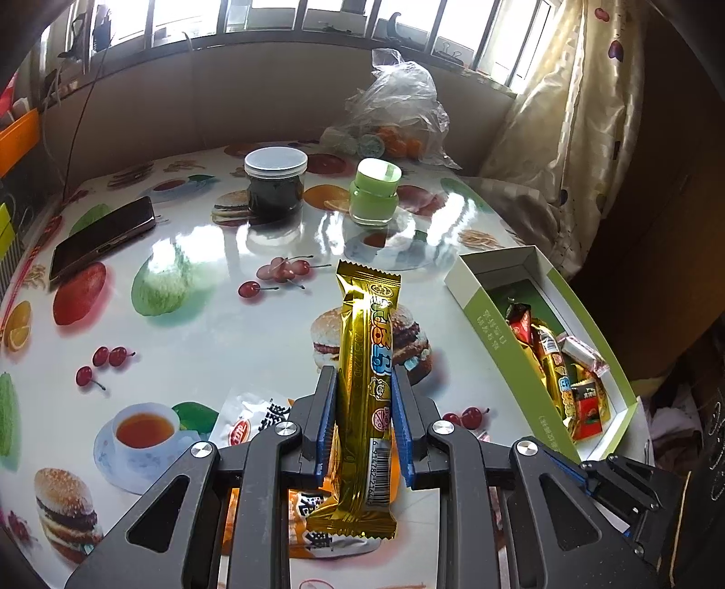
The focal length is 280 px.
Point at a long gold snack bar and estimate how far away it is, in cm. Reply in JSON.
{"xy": [369, 362], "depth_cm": 11.1}
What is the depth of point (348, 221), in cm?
30.6
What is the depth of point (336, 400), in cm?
10.5
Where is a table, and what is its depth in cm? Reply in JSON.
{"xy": [181, 254], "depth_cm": 23.1}
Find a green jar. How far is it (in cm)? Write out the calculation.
Location: (375, 192)
Edge pixels: (349, 189), (397, 196)
Span in pixels = sqrt((397 - 349)^2 + (196 - 189)^2) = 49 px
Real span: about 5.2 cm
Depth = focal length * real span / span in pixels = 280 * 5.2 / 49 = 29.7 cm
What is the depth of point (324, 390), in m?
0.098
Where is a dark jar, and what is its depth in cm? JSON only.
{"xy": [274, 181], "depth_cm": 25.8}
